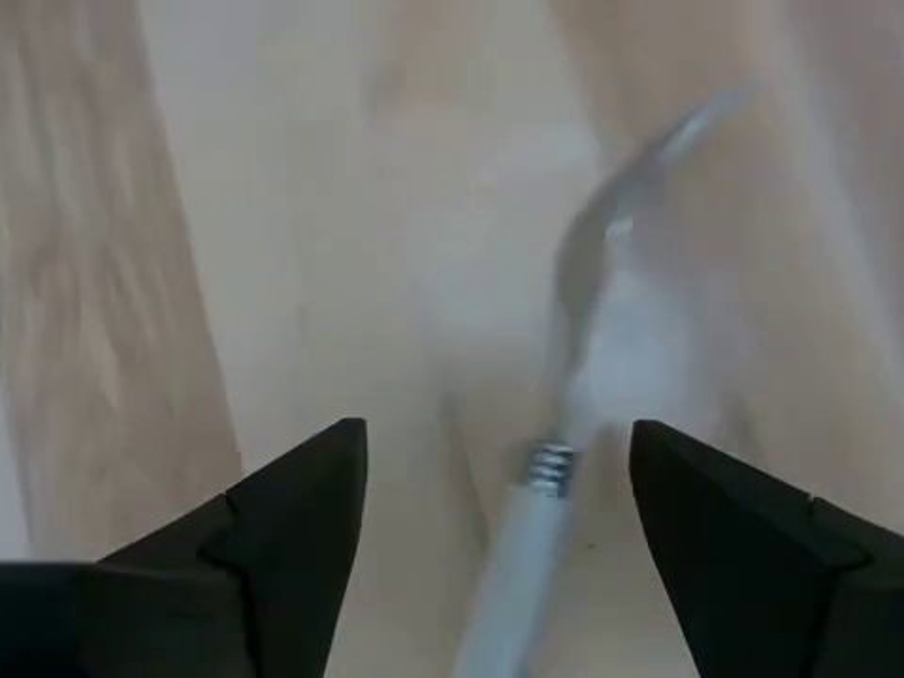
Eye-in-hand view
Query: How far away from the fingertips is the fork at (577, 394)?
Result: 2.2 centimetres
